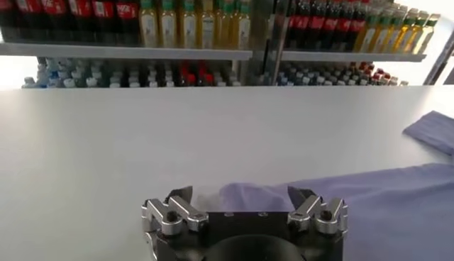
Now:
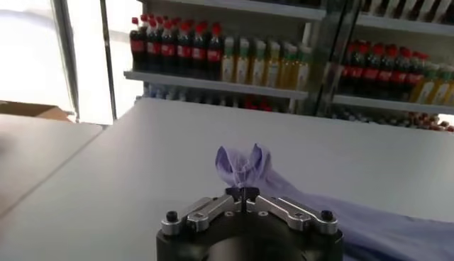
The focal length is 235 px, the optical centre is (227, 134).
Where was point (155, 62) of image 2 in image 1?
[39, 25]
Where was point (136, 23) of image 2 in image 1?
out of view
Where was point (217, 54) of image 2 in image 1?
[131, 9]
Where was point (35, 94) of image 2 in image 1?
out of view
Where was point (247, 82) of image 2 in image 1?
[177, 45]
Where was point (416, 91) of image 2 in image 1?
[359, 39]
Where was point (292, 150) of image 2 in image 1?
[256, 152]
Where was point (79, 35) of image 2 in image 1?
out of view
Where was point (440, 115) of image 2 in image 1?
[375, 63]
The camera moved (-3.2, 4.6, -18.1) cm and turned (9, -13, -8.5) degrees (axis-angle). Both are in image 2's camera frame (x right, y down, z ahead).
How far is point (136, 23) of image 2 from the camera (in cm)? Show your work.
Same point in image 1: out of view, so can't triangulate
Estimated depth ≈ 102.9 cm
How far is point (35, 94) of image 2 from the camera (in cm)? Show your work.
Same point in image 1: out of view, so can't triangulate
Estimated depth ≈ 180.5 cm
